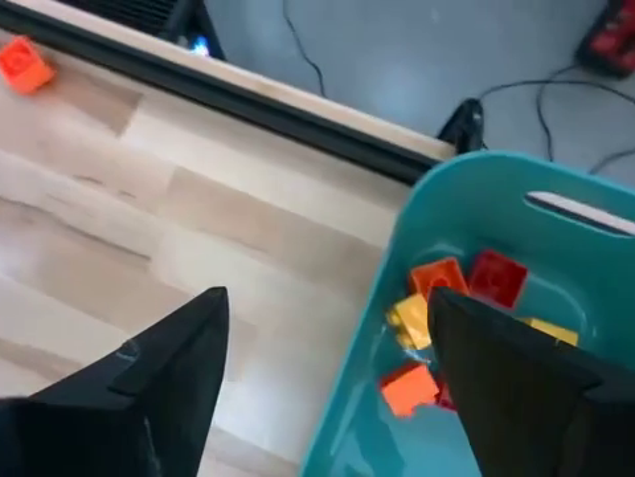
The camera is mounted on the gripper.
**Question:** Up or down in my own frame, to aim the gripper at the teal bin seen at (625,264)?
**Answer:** down

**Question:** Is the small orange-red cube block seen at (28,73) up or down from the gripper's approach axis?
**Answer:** up

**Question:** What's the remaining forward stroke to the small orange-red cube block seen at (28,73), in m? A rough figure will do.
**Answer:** 0.27 metres

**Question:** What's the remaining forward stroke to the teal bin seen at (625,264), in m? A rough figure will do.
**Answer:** 0.13 metres

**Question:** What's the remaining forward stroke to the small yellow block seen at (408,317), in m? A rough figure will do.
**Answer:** 0.15 metres

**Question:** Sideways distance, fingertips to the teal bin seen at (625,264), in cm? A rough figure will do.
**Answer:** right by 17 centimetres

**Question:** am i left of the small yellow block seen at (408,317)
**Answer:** yes

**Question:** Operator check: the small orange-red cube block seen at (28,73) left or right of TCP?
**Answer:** left

